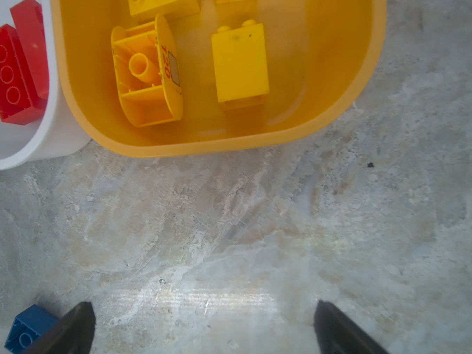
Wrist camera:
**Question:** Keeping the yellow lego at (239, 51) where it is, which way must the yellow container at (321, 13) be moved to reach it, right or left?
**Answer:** Left.

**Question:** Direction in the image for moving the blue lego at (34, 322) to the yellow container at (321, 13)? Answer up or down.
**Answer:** Up.

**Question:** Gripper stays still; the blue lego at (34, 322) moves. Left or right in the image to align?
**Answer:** Right.

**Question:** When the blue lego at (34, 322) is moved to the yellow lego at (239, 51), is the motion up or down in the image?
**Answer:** Up.

